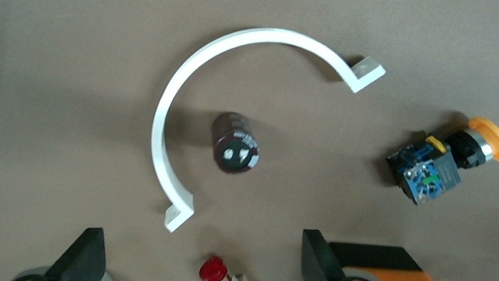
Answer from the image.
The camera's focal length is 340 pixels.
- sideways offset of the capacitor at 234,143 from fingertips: right 1.6 cm
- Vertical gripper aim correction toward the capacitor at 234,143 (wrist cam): up
